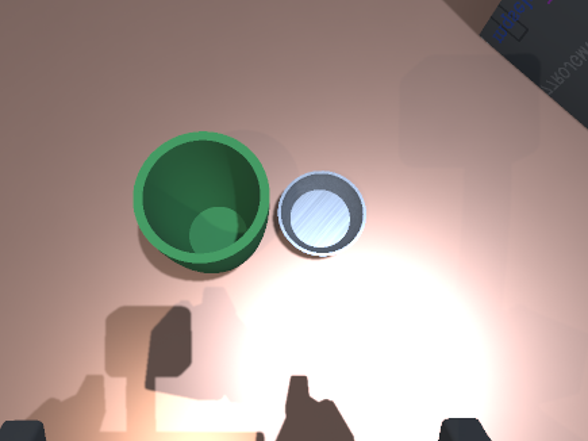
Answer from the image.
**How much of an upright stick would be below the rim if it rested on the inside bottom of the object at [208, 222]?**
82 mm

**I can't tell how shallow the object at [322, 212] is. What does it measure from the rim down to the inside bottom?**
13 mm

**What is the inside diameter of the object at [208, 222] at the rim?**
55 mm

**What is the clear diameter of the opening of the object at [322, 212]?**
49 mm

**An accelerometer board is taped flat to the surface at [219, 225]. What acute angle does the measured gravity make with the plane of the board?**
90°

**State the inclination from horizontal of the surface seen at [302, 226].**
1°

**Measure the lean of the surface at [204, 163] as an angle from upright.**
4°

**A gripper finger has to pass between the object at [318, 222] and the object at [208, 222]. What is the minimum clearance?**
12 mm

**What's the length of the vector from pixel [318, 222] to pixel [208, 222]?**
68 mm

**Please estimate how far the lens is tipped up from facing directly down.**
15°

